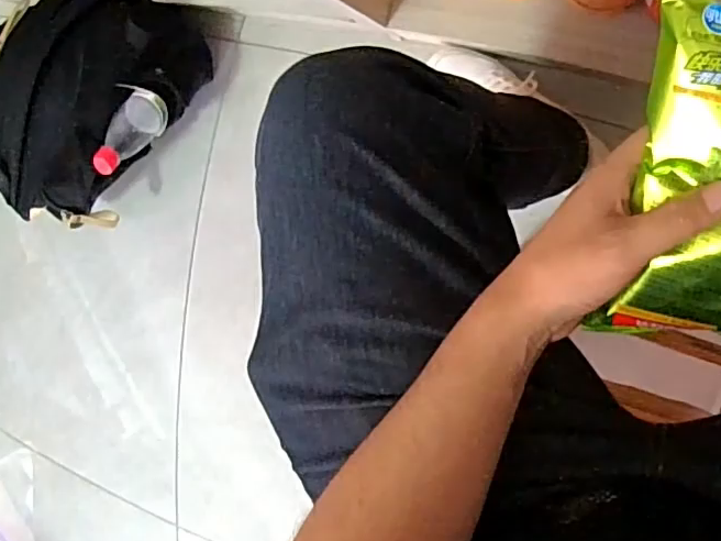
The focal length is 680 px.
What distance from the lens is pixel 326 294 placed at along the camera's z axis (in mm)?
378

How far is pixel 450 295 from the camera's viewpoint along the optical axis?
1.218 ft

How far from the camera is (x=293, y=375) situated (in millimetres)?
394

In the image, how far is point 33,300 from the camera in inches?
40.89

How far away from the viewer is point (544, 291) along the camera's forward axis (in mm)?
313

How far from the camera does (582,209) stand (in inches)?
12.43

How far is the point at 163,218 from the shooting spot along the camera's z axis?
1007mm

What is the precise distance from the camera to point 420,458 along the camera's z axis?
31.9cm
